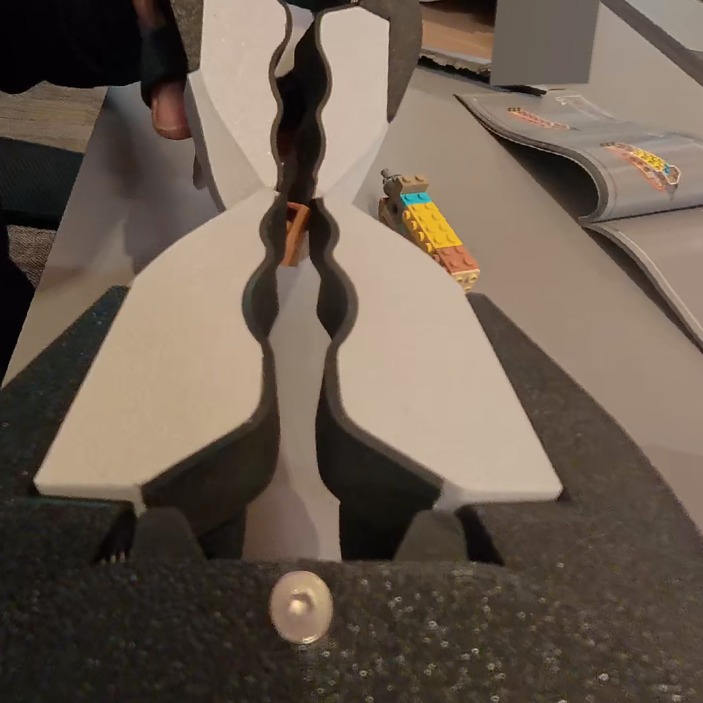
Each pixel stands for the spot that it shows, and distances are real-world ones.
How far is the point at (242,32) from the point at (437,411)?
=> 12.8 cm.
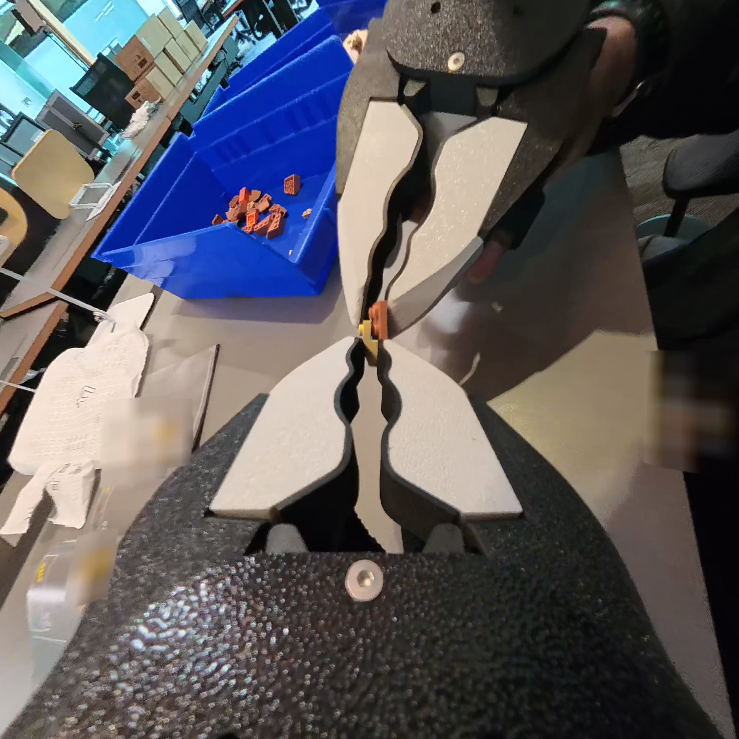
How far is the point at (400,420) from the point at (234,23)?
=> 339.7 cm.
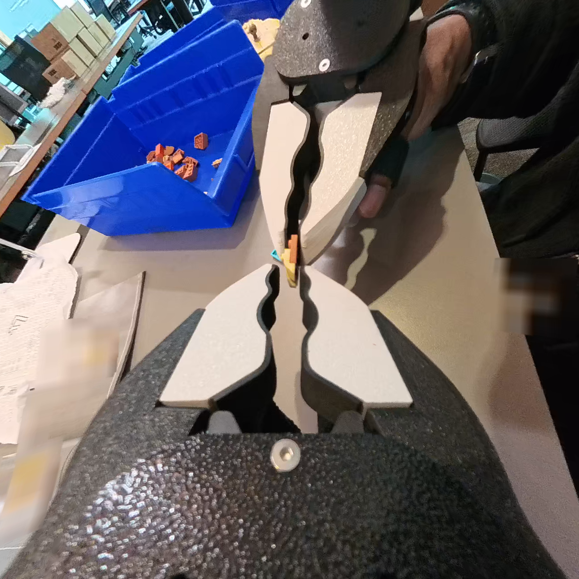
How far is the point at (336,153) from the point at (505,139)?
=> 33.5 cm.
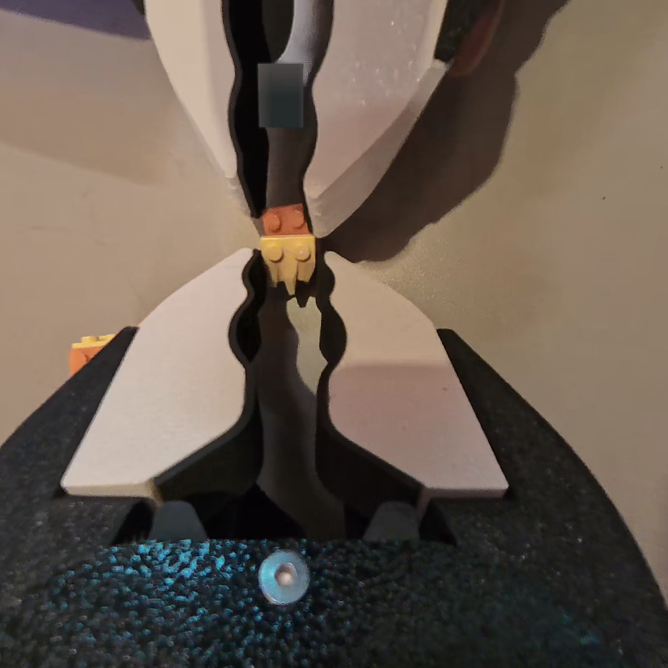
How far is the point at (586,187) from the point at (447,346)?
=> 8.8 cm.
